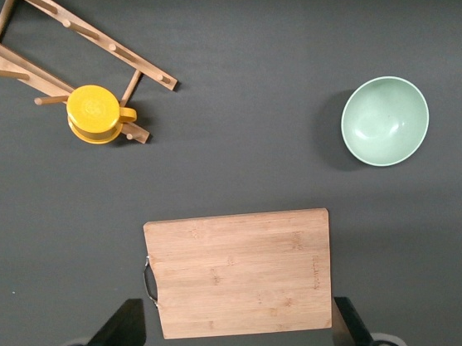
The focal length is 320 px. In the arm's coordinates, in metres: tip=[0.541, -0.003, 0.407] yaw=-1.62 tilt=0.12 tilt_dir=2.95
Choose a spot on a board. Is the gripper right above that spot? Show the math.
Board: at (240, 271)
Where the gripper would land: (257, 184)
Offset right in the picture ≈ -0.034 m
Offset up in the picture ≈ -0.162 m
Picture right, in the arm's axes = (cos(yaw), sin(yaw)) = (cos(-1.62), sin(-1.62)) = (-0.049, -0.999)
Picture up, in the arm's axes = (-sin(yaw), cos(yaw)) = (0.999, -0.049)
Move = offset right × picture right + offset up × picture up = -0.034 × (-0.049, -0.999) + (-0.162) × (0.999, -0.049) = (-0.160, 0.042) m
New position = tip + move = (0.541, -0.003) + (-0.160, 0.042) = (0.381, 0.039) m
Distance to move = √((-0.160)² + 0.042²) = 0.165 m
Lined up (within 0.02 m)? 0.165 ≥ 0.02, so no
